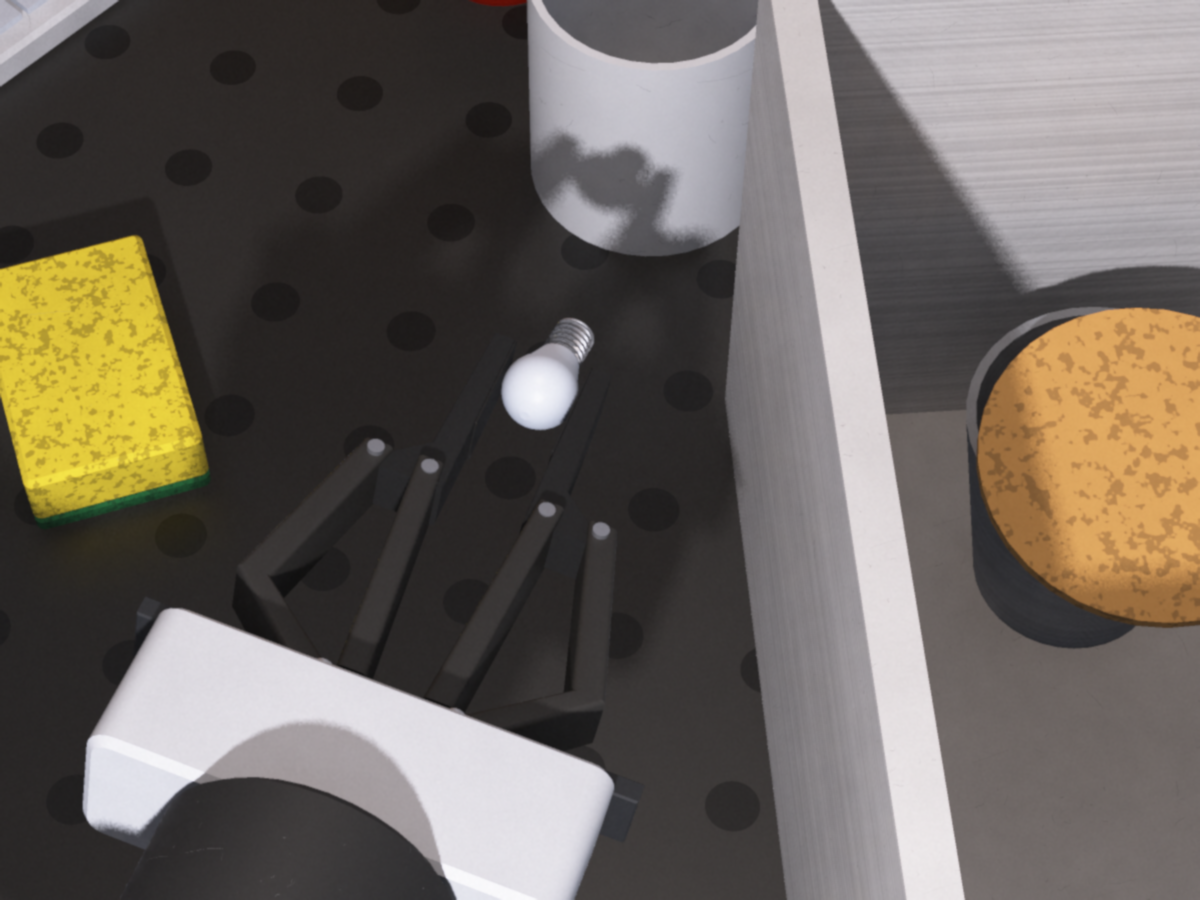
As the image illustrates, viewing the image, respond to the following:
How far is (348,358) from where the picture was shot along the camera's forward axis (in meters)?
0.91

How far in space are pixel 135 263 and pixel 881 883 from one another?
0.40 m

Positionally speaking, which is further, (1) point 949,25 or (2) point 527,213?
(2) point 527,213

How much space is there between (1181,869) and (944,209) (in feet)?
0.70

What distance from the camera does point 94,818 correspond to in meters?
0.62

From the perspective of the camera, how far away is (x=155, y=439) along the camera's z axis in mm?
857

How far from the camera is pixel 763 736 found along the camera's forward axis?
32.74 inches

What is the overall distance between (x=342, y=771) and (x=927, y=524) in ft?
1.04

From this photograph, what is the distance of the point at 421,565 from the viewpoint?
865mm

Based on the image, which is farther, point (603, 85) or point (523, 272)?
point (523, 272)

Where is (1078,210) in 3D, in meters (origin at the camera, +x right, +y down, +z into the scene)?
(0.147, -0.074, 0.808)

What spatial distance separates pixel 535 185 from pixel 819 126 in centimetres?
27.9

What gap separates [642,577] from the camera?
0.86m

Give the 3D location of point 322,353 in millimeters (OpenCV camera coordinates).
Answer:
(-96, -33, 911)

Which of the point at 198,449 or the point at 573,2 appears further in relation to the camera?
the point at 573,2

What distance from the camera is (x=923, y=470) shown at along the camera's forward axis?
883 millimetres

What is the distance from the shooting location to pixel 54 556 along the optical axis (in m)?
0.87
